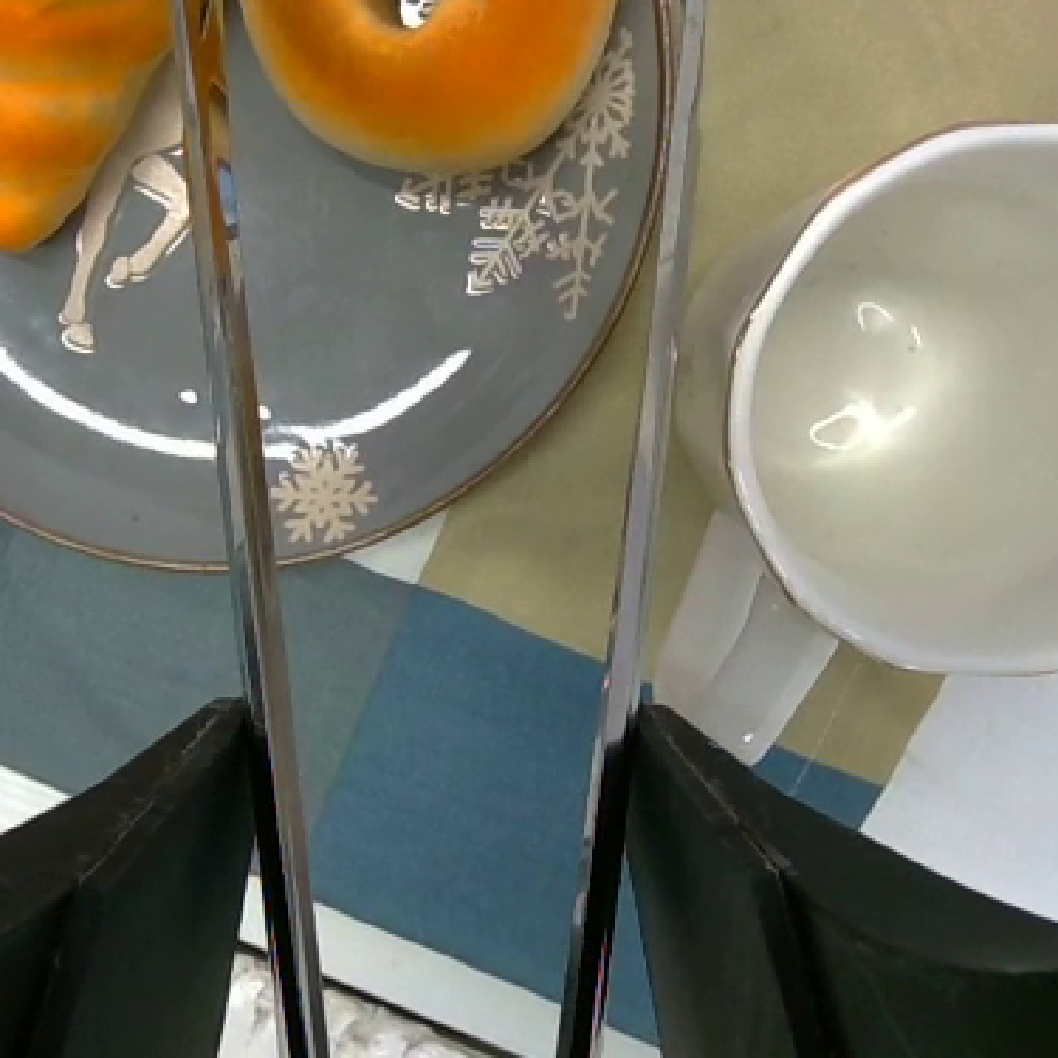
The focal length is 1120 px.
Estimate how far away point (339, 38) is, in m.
0.22
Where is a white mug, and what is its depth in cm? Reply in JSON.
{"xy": [1011, 390], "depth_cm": 23.2}
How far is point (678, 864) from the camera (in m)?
0.11
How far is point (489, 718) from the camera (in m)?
0.30
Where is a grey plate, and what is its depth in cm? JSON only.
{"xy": [266, 320], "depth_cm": 27.2}
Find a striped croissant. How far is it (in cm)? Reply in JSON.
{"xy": [9, 23], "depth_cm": 22.0}
